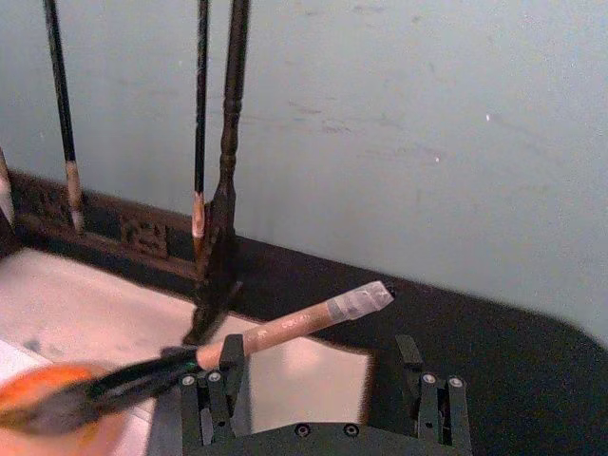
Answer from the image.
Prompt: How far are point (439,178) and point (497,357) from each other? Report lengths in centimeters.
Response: 19.3

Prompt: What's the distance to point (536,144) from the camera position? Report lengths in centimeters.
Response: 37.1

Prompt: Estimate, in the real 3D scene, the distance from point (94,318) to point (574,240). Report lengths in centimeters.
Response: 49.0

